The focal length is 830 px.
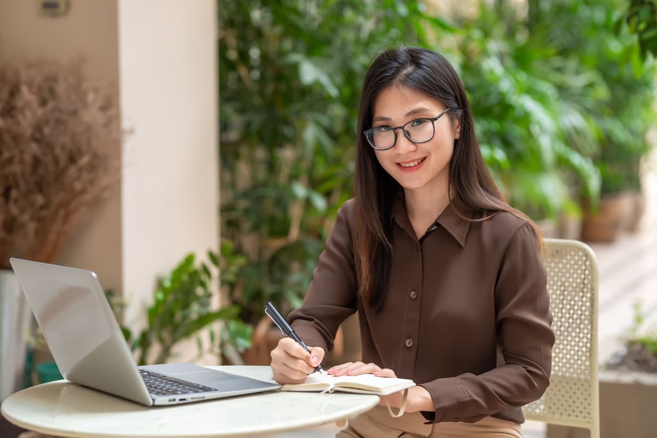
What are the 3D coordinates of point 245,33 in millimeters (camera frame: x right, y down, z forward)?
(-396, -890, 3969)

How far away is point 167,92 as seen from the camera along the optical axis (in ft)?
10.4

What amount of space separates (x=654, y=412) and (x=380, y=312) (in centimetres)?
154

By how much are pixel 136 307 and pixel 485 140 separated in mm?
2050

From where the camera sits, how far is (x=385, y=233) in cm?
177

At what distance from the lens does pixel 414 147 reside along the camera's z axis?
162 centimetres

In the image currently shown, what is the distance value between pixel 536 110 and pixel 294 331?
9.77ft

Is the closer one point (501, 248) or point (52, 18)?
point (501, 248)

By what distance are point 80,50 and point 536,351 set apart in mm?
2033

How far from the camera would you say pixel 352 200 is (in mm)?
1861

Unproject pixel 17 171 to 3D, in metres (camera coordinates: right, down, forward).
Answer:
(-0.98, -0.15, 2.62)

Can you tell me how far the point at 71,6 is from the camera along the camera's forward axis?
2.92 m

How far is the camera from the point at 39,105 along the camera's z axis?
2738 mm

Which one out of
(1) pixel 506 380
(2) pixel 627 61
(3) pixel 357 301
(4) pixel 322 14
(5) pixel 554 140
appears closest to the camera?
(1) pixel 506 380

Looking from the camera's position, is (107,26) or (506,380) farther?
(107,26)

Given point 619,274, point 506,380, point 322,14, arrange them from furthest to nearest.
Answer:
point 619,274
point 322,14
point 506,380

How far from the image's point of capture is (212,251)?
10.7 ft

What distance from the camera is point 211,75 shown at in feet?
11.4

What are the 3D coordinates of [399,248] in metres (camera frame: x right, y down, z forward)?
(0.15, 0.06, 1.75)

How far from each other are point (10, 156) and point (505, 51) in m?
3.37

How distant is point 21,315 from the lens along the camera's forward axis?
2.66 meters

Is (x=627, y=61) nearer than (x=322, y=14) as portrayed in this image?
Yes

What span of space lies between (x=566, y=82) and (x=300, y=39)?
3359mm
